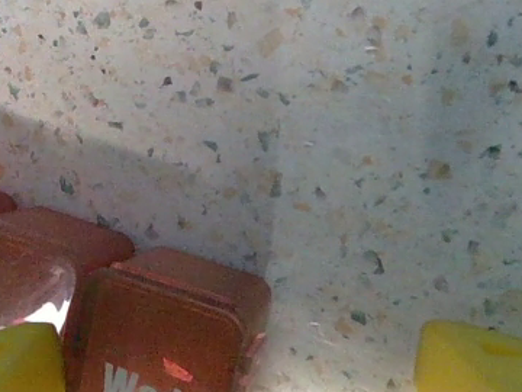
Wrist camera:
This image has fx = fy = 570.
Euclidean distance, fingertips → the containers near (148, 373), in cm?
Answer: 1.5 centimetres
